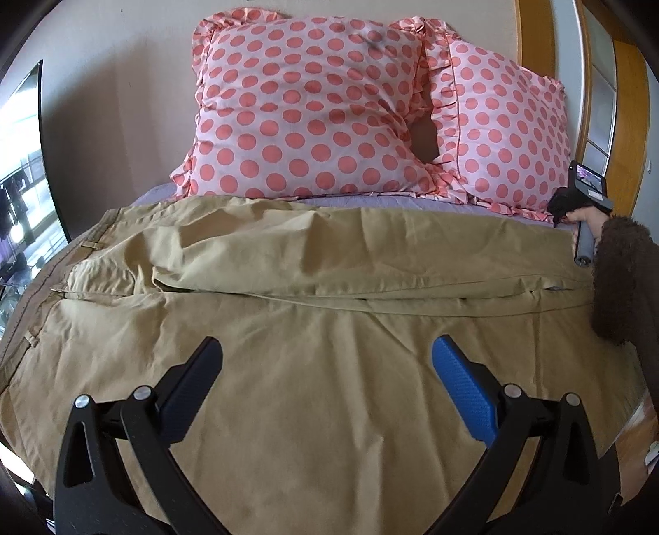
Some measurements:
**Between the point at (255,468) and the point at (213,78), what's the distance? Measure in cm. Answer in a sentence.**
Between the point at (255,468) and the point at (213,78), the distance is 51.4 cm.

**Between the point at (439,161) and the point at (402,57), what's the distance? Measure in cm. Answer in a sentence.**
Between the point at (439,161) and the point at (402,57), the distance is 22.3 cm.

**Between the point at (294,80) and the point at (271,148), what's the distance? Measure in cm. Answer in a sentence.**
Between the point at (294,80) and the point at (271,148), the distance is 13.4 cm.

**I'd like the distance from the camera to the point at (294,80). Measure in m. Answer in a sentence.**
The point at (294,80) sits 0.323 m from the camera.

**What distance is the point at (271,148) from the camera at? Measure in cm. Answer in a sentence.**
The camera sees the point at (271,148) at a depth of 32.7 cm.

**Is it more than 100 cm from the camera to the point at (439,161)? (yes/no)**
No

